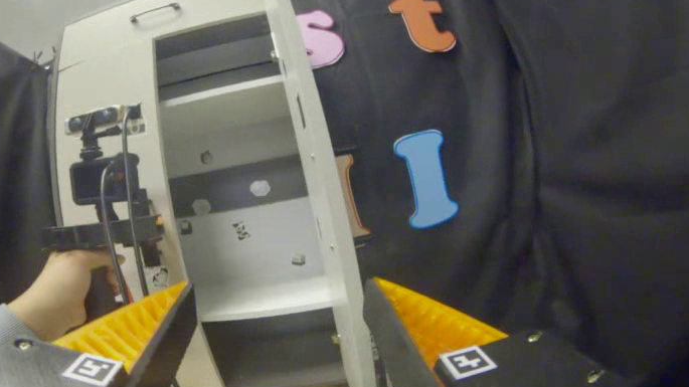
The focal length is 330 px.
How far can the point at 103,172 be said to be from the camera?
27.4 centimetres

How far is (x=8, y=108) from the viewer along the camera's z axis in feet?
2.04

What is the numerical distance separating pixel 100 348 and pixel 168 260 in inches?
18.12

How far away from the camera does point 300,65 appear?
0.894 ft

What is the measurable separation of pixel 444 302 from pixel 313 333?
1.476 feet

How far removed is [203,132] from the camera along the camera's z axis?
778mm

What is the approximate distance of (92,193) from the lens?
11.08 inches

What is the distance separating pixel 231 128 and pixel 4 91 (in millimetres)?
891

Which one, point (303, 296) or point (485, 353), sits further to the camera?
point (303, 296)

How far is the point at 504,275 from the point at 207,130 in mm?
1111

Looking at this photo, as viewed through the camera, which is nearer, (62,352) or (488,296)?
(62,352)

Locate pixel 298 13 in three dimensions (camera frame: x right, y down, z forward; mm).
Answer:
(-128, -673, 916)

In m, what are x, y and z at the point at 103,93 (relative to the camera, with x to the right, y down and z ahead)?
(-0.464, -0.211, 0.473)

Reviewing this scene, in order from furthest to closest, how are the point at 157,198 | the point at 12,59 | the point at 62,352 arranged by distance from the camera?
the point at 12,59 → the point at 157,198 → the point at 62,352

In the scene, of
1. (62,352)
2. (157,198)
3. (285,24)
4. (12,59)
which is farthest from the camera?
(12,59)

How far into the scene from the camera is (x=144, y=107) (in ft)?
1.60

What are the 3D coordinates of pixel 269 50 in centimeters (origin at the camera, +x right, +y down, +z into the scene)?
(-18.0, -40.8, 72.8)

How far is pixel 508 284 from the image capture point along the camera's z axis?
1050 mm

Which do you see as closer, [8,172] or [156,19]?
[156,19]

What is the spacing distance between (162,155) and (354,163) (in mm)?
555

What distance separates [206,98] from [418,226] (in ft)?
2.35

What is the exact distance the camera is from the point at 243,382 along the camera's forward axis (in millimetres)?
580

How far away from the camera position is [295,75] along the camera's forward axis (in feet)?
1.00
